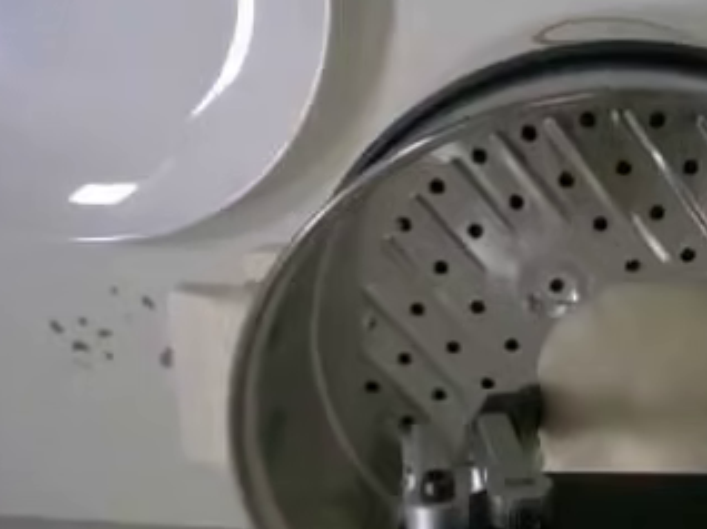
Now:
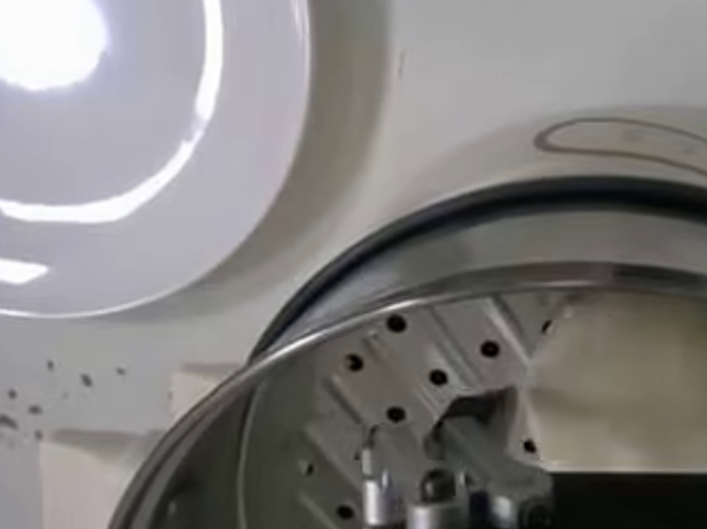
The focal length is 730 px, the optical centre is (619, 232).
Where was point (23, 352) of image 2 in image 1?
[94, 275]
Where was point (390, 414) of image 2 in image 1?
[436, 268]
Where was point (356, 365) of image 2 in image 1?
[406, 227]
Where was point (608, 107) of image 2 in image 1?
[595, 11]
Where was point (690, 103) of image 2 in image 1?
[667, 2]
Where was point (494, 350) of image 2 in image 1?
[520, 202]
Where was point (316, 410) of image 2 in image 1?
[375, 271]
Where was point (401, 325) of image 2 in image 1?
[440, 187]
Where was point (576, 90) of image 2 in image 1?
out of view
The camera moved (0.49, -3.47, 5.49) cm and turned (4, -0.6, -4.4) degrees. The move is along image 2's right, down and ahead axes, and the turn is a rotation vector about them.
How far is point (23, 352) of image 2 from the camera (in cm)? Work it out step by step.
In image 1: (94, 275)
Lens distortion: too large to triangulate
Depth ~ 41.9 cm
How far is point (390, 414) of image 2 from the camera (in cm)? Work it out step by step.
In image 1: (436, 268)
Lens distortion: small
Corrected for the turn = (436, 268) rotated by (-4, 0.6, 4.4) degrees = (439, 305)
Disparity in y = 305 - 414 = -109 px
Pixels from centre = 305 - 232 = 73 px
Depth = (focal length * move down - pixels from centre * move ahead) / disparity = (730 * (-3.47) - 73 * 5.49) / (-109) = (-2533.1 - 400.77) / (-109) = -2933.87 / (-109) = 26.9 cm
